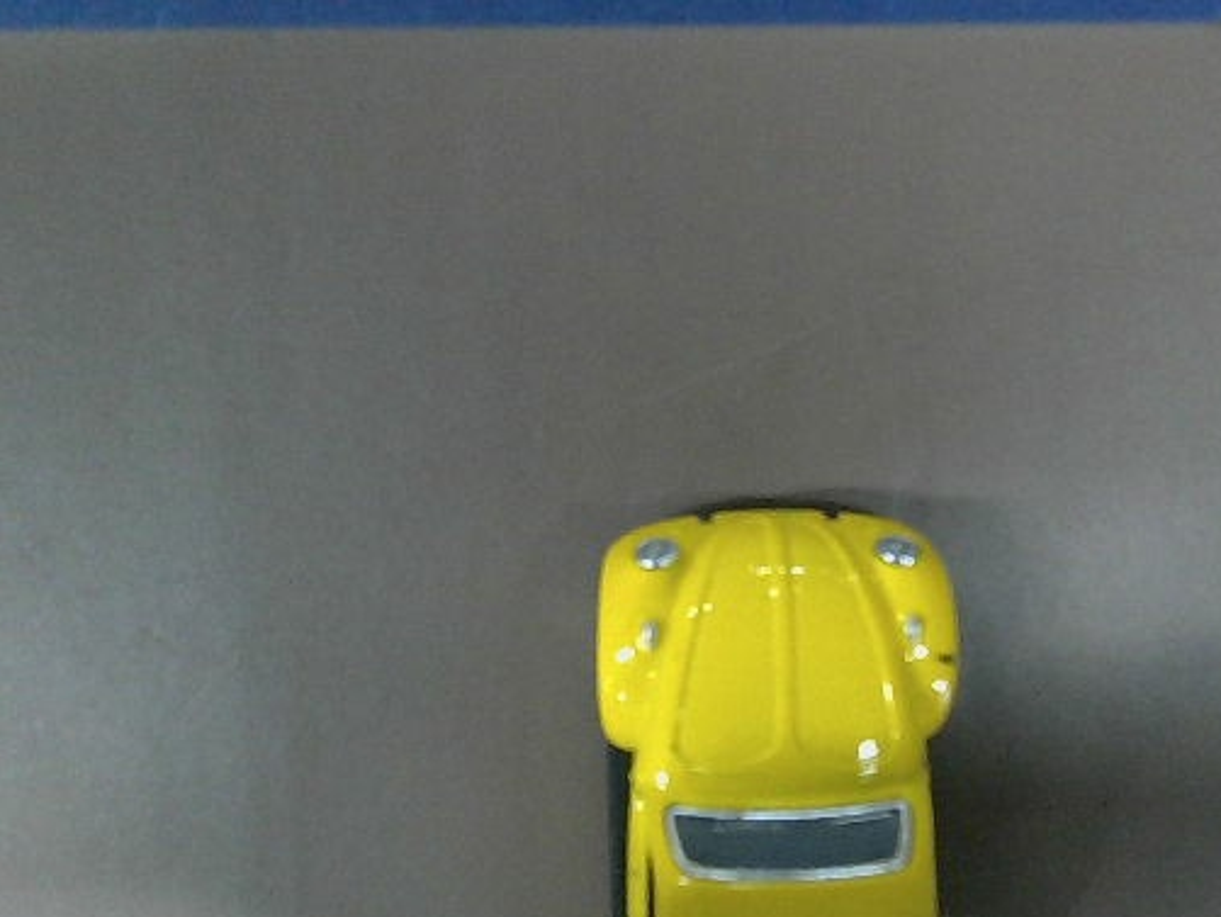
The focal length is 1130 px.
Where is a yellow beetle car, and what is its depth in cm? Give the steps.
Position in the image: (777, 643)
Edge pixels: (626, 836), (932, 836)
Apparent size = 932 − 626 = 306 px
Actual size ≈ 3.8 cm
Distance = focal length × actual size / apparent size = 1130 × 3.8 / 306 = 14.0 cm
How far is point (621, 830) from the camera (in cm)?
16.9
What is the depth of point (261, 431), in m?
0.166
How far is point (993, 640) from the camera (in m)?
0.174
